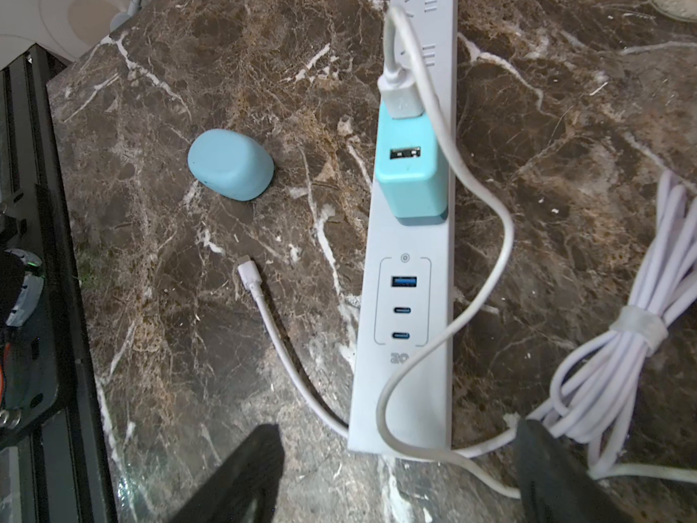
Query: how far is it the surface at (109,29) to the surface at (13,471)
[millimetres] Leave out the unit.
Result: 452
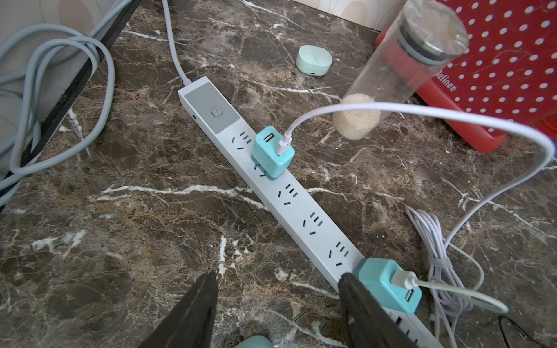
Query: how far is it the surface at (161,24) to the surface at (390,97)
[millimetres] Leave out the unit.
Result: 358
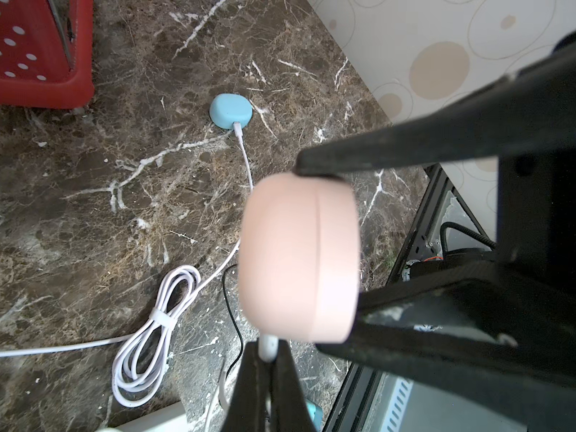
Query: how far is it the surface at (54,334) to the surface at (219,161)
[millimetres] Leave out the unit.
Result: 245
